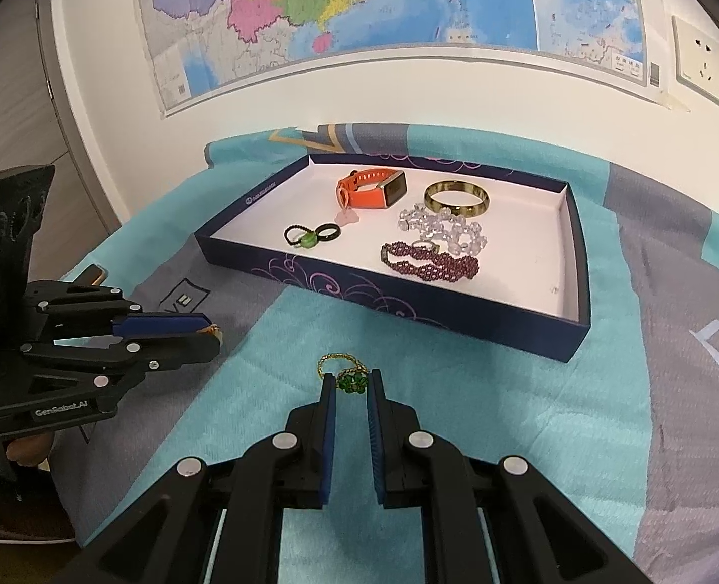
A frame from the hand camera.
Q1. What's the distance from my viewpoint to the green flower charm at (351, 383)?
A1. 132 millimeters

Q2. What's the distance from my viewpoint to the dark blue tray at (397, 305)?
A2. 176 millimeters

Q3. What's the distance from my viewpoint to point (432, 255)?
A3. 216 millimeters

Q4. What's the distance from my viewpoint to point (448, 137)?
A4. 329 millimeters

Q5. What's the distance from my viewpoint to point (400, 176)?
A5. 277 millimeters

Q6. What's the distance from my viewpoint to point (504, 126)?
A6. 298 millimeters

